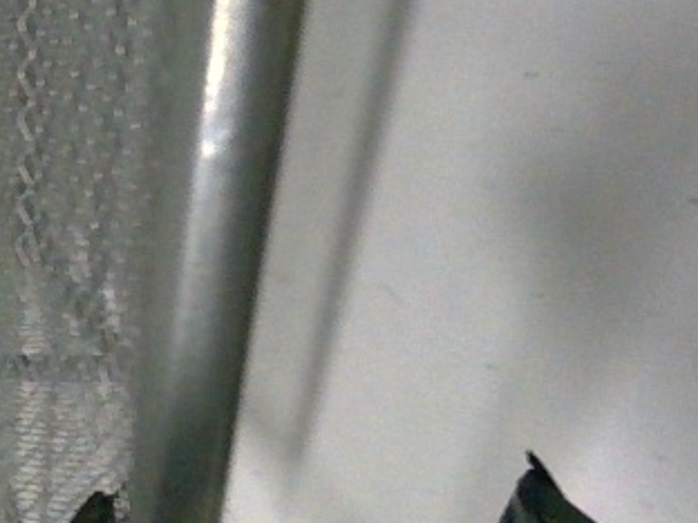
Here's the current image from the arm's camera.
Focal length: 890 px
Query: Give a pixel on a frame rod, and its distance along the optical axis in cm.
Result: (209,206), 7.2 centimeters
Query: In this photo, does point (609,168) lie less than 7.5 centimeters from the point the shot was taken from? (yes/no)
Result: no
Query: If you stretched a string from point (667,450) straight to point (403,369), how long would it be?
Result: 6.9 centimeters
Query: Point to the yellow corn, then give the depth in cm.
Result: no yellow corn in view
